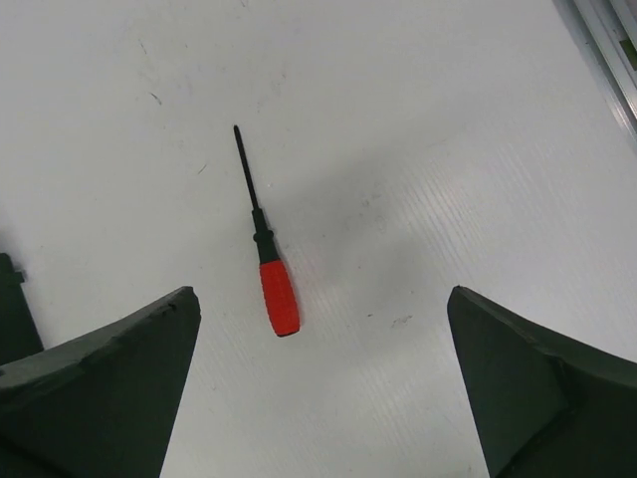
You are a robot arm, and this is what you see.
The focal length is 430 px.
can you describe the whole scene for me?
a screwdriver with a red and black handle lies on a scuffed, whitish surface. two dark gripper fingers reach in from the bottom corners. there's also a dark object at the left edge and a silvery metal-looking piece in the top right corner.
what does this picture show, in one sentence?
it shows a red and black screwdriver lying on a pale surface, seen between the dark fingers of a gripper.
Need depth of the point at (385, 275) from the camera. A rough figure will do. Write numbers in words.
Three hundred twenty-six millimetres
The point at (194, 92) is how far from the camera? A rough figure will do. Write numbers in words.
Three hundred forty-four millimetres
